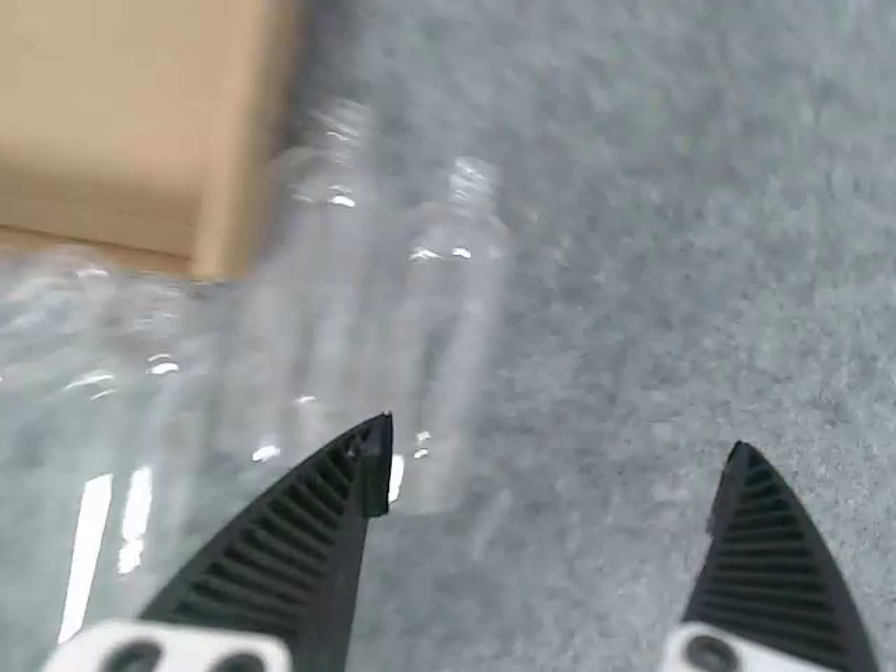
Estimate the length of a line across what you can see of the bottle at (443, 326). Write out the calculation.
Real size ≈ 13.9 cm
Edge pixels: (407, 512), (476, 160)
Apparent size = √((476 − 407)² + (512 − 160)²) = 359 px
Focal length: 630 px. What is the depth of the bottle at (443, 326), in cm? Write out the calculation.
Distance = focal length × real size / apparent size = 630 × 13.9 / 359 = 24.4 cm
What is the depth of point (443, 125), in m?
0.23
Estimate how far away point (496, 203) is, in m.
0.24
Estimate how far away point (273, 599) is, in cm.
8.7
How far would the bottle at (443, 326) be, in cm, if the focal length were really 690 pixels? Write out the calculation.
Distance = focal length × real size / apparent size = 690 × 13.9 / 359 = 26.7 cm
